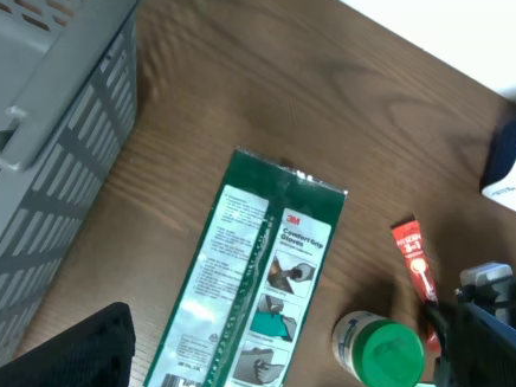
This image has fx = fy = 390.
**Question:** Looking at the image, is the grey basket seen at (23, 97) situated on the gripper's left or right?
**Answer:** left

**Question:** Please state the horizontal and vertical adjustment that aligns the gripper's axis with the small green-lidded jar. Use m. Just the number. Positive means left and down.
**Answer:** -0.08, 0.22

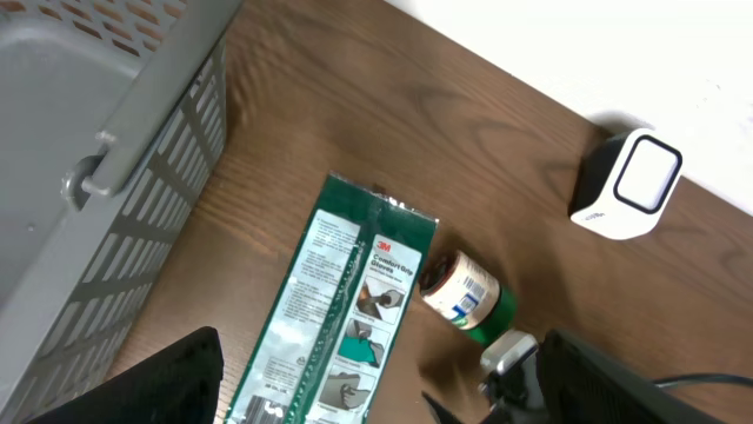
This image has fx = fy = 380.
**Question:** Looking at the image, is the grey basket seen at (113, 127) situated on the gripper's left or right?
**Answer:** left

